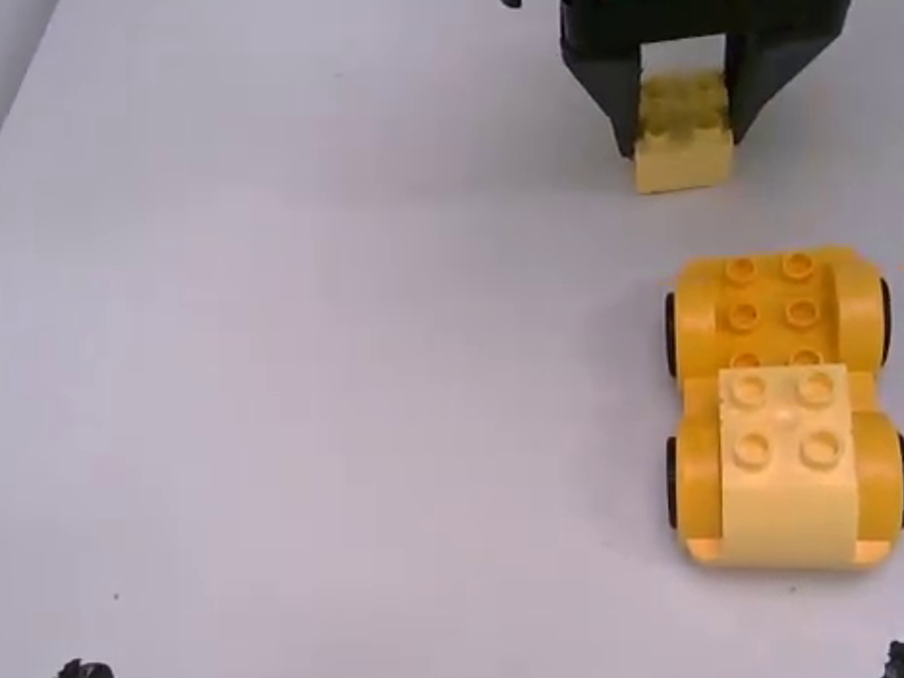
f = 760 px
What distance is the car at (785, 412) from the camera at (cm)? around 19.0 centimetres
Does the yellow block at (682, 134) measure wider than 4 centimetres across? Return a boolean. false
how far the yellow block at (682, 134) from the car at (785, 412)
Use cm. around 11.4 centimetres
